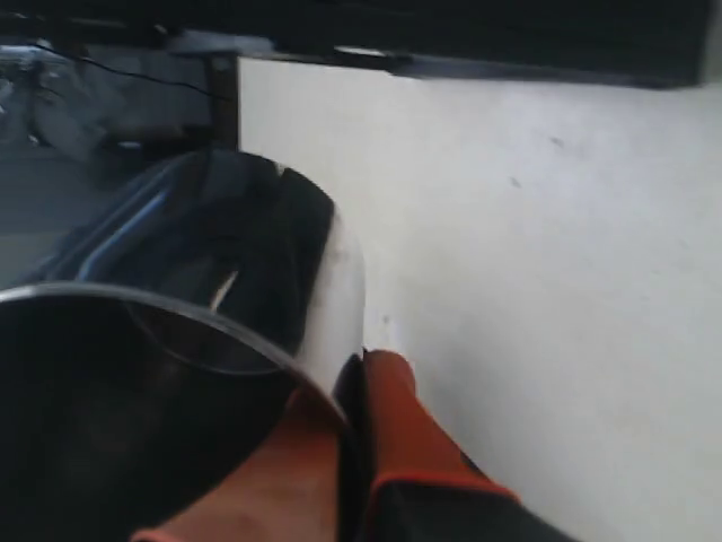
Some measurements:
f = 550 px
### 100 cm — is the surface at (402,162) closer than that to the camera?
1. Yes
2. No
1

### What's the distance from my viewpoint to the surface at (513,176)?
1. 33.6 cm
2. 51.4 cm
1

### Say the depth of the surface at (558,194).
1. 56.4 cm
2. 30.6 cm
2

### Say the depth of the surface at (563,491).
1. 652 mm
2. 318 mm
2

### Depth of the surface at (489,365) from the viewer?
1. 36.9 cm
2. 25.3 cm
1

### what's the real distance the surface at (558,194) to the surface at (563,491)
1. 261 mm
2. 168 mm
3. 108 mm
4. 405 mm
2

